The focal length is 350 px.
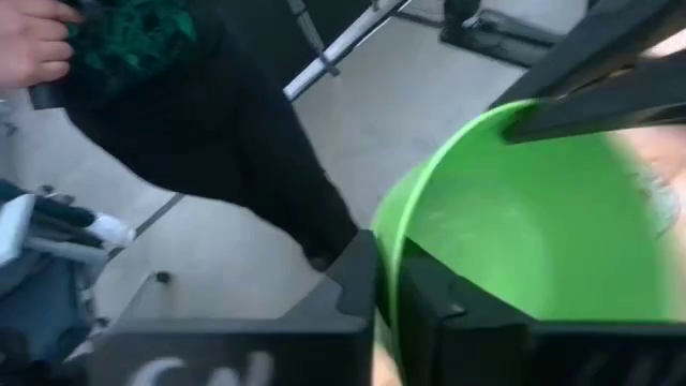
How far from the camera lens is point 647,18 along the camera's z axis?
0.313ft

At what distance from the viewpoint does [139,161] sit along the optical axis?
0.806 meters

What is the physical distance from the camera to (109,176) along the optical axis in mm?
2533

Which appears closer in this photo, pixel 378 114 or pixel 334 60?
pixel 378 114

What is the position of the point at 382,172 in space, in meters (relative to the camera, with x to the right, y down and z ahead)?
(0.183, -0.101, 1.619)

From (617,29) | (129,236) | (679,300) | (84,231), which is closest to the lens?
(617,29)

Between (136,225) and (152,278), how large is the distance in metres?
0.494

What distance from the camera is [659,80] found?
9.8 cm

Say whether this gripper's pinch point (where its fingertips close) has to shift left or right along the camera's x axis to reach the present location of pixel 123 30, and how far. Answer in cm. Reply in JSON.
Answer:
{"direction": "left", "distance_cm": 39.1}

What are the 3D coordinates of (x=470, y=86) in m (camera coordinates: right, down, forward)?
(0.631, -0.533, 1.709)

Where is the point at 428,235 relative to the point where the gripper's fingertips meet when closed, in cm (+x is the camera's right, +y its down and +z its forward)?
(2.3, -0.2, 2.6)

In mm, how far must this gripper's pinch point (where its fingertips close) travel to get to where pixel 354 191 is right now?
1506

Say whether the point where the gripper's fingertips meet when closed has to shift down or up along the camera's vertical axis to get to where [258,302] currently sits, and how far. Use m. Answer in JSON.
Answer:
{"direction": "down", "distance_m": 0.458}

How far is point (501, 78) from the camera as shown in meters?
1.663

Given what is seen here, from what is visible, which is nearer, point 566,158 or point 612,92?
point 612,92

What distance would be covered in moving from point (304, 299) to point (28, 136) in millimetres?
4755

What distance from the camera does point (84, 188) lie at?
101.55 inches

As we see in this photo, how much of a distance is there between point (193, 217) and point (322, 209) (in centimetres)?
120.1

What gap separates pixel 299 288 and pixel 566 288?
4.583ft

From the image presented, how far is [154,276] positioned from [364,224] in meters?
1.132

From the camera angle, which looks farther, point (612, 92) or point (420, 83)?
point (420, 83)

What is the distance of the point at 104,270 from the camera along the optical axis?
2.000 meters

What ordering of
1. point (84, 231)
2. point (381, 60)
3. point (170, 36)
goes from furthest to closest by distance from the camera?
point (381, 60) > point (84, 231) > point (170, 36)

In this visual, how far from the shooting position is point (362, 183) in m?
1.623

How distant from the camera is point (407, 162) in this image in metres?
1.595

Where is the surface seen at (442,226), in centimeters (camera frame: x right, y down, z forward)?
(4.0, 1.3, 13.8)
